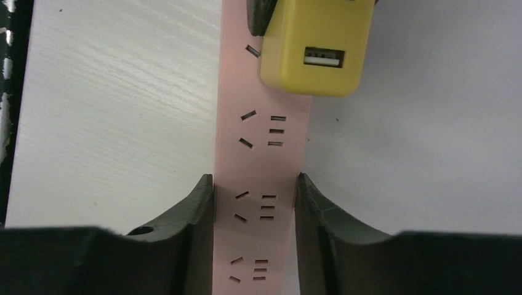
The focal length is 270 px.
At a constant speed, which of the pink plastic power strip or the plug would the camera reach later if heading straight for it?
The pink plastic power strip
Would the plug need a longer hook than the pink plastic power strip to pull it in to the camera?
No
